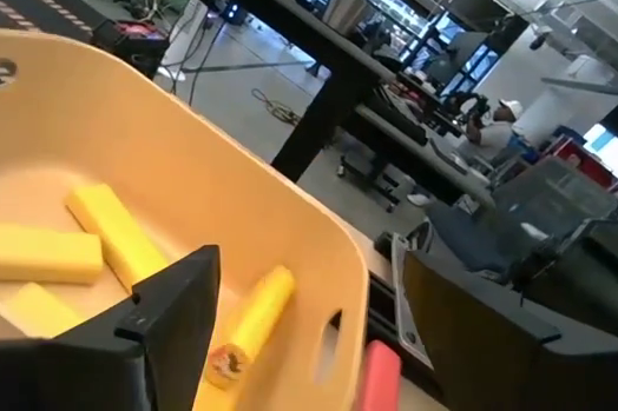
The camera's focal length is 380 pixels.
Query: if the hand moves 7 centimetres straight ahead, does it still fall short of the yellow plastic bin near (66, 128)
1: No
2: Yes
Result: 2
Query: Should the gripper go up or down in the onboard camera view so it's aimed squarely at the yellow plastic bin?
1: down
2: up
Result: 2
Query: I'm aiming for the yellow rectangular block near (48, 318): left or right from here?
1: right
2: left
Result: 2
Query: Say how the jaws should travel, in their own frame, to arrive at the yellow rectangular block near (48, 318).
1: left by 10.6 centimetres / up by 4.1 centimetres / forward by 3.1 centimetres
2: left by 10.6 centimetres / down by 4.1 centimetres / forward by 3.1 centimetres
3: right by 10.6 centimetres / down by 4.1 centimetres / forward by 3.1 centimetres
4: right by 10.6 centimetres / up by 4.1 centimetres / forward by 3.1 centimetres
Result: 2
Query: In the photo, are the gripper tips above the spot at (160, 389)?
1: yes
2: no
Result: 1
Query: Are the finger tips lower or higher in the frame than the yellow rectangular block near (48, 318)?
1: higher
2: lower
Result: 1
